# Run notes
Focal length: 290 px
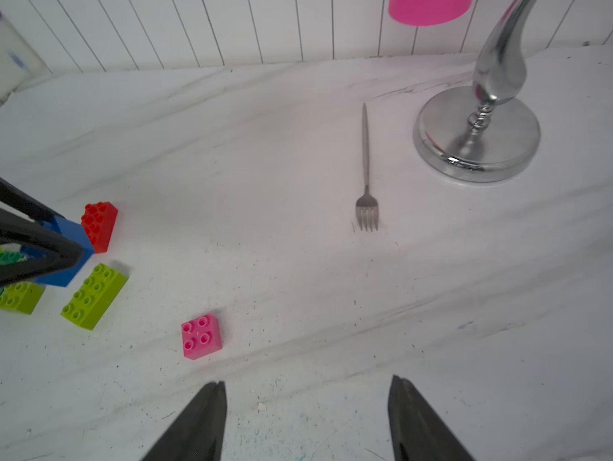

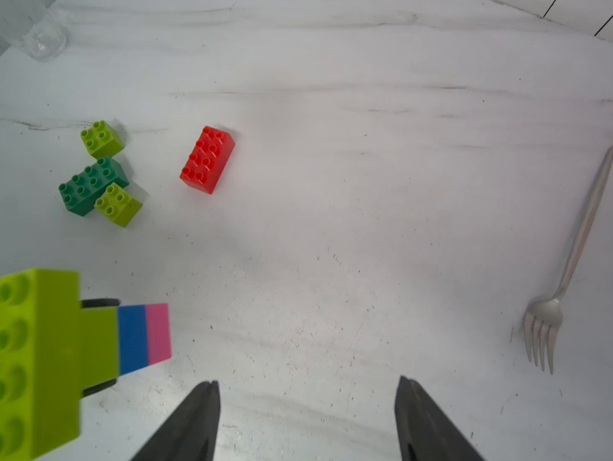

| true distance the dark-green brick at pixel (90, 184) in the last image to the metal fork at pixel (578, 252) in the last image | 496 mm. |
